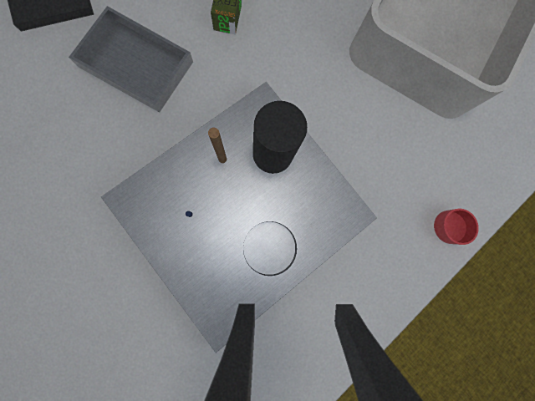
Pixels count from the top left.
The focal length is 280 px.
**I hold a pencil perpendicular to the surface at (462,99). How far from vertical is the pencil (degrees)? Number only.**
90

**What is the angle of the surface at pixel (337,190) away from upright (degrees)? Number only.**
90

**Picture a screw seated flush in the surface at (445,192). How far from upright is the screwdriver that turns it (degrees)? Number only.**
0

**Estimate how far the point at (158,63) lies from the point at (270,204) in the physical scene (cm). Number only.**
19

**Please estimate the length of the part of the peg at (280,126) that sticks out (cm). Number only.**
7

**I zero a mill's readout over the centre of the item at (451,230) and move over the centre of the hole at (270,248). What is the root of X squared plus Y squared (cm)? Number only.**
20

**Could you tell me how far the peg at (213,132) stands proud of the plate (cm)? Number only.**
7

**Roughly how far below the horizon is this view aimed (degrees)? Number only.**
82

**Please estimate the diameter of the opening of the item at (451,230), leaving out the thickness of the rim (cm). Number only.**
3

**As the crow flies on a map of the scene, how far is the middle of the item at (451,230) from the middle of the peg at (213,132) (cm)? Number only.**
25

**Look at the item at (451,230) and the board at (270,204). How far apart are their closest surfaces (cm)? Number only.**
7

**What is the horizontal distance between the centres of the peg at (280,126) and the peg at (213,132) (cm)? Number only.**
5

